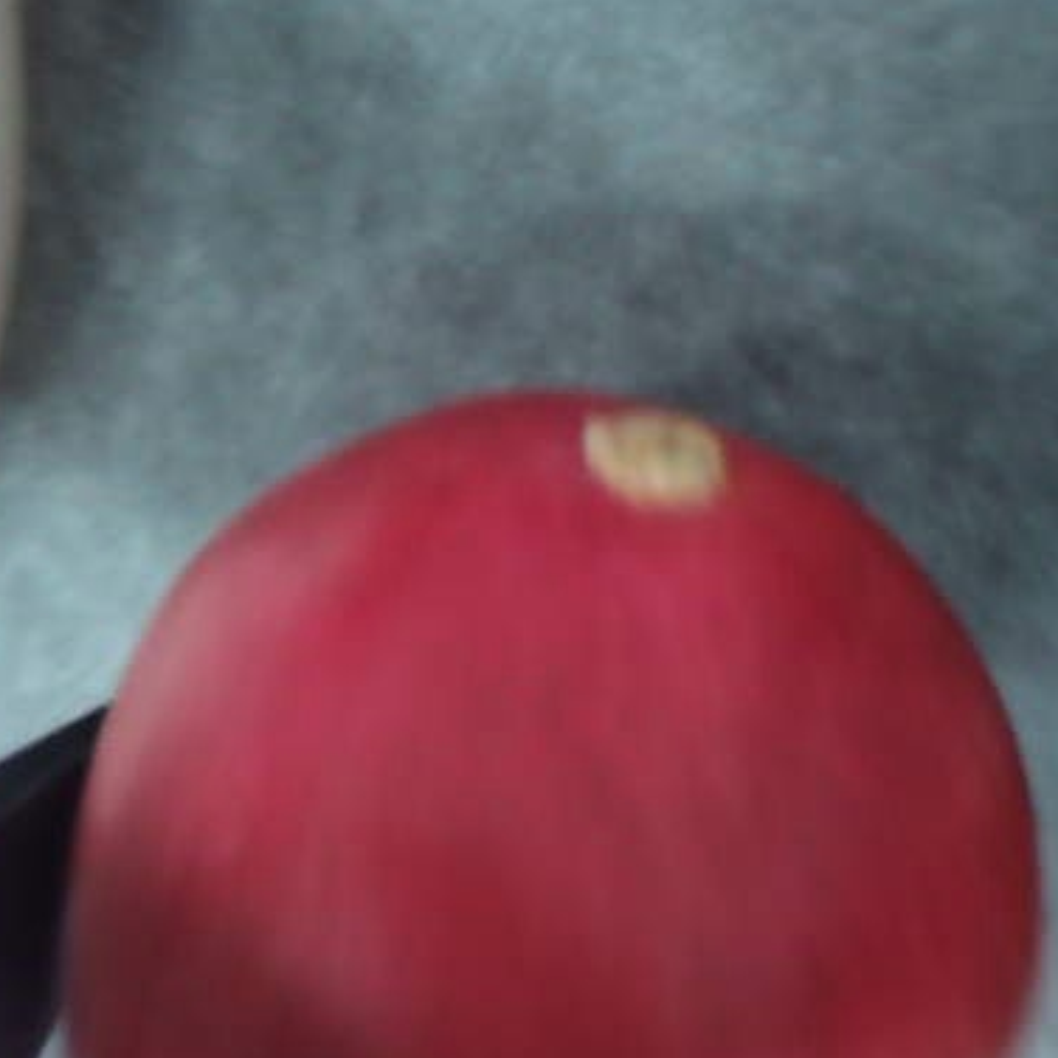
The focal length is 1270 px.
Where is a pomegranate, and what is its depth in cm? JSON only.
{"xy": [555, 763], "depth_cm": 7.8}
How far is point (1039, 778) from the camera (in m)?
0.137
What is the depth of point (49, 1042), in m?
0.099
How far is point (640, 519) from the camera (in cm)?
9.0
